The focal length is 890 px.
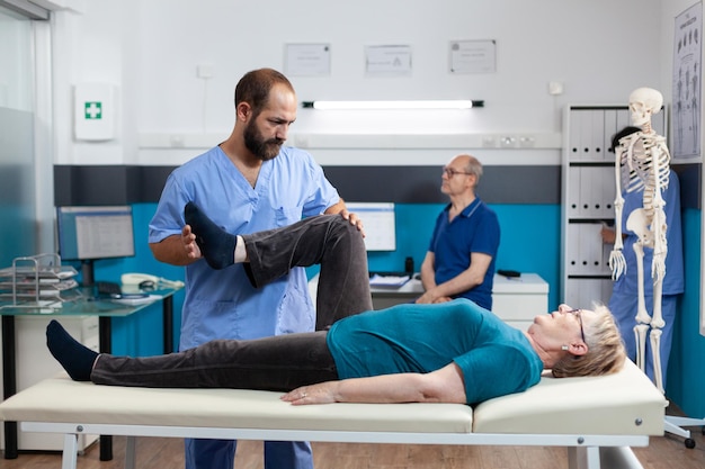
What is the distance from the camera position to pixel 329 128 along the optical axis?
4.77 m

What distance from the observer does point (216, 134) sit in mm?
4793

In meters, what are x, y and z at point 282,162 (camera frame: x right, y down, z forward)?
(-0.21, -0.22, 2.67)

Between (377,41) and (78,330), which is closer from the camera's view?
(78,330)

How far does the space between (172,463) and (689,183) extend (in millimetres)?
2533

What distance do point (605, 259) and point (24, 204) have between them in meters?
2.88

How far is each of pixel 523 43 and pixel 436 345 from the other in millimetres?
2826

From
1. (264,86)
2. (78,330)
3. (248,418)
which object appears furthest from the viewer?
(78,330)

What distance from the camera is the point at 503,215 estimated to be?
15.5 feet

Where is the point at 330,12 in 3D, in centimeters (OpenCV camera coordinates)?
(-12, -119, 474)

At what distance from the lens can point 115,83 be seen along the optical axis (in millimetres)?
4504

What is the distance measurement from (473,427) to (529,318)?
7.45ft

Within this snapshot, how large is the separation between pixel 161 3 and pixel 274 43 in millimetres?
660

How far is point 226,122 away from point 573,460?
2940 mm

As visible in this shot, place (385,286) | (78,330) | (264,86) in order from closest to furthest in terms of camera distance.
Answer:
(264,86) → (78,330) → (385,286)

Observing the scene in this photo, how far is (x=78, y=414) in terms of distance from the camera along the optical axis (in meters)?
2.09

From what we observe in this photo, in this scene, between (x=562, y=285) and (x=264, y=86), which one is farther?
(x=562, y=285)

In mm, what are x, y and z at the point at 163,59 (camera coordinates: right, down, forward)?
(-1029, -959, 4840)

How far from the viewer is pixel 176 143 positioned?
480 cm

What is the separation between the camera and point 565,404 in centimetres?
204

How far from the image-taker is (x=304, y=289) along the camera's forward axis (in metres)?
2.67

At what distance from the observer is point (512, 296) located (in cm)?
424

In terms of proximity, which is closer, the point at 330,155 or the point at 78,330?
the point at 78,330
